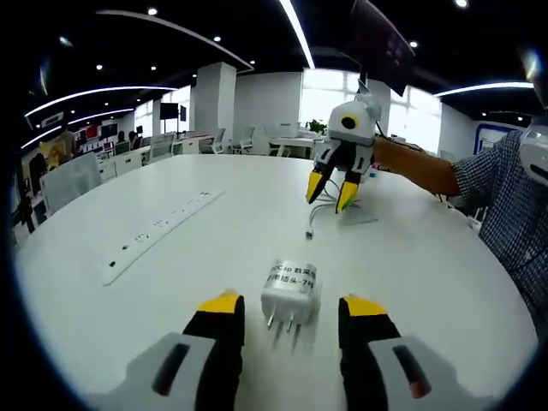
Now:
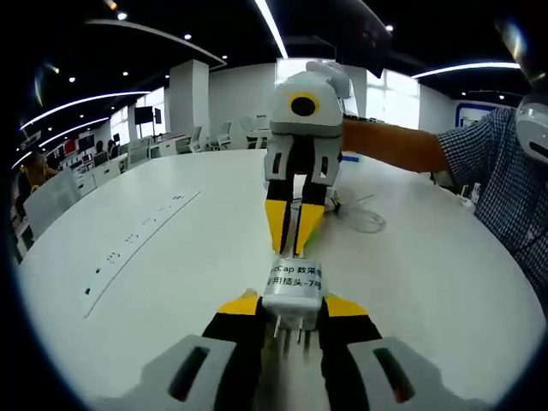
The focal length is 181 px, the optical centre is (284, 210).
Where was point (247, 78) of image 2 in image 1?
[274, 85]
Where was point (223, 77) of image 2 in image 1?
[250, 82]
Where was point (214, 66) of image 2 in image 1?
[242, 70]
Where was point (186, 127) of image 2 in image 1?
[210, 127]
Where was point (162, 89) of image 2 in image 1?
[188, 87]
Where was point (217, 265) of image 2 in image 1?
[243, 254]
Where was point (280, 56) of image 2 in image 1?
[307, 66]
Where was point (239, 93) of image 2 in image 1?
[264, 99]
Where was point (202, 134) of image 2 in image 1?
[225, 135]
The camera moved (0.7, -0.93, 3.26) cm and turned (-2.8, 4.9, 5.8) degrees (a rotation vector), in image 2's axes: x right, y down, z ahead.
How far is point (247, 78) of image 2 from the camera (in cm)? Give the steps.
Same point in image 1: (274, 85)
Lens distortion: too large to triangulate
Depth by eye ≈ 377.1 cm
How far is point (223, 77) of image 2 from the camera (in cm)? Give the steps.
Same point in image 1: (250, 82)
Lens distortion: too large to triangulate
Depth by eye ≈ 377.3 cm
